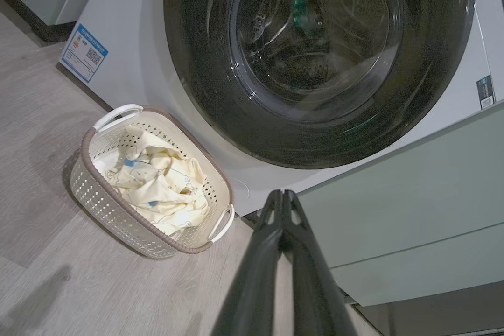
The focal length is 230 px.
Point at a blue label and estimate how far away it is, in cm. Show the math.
Location: (84, 51)
Opposite edges: (67, 41), (99, 67)
Span in pixels = √((99 − 67)² + (67 − 41)²) = 41 px
Actual span ≈ 7.6 cm
Depth = focal length × actual span ÷ span in pixels = 230 × 7.6 ÷ 41 = 42.6 cm
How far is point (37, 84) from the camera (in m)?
0.44
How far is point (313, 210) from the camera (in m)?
0.66
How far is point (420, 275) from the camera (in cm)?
83.6
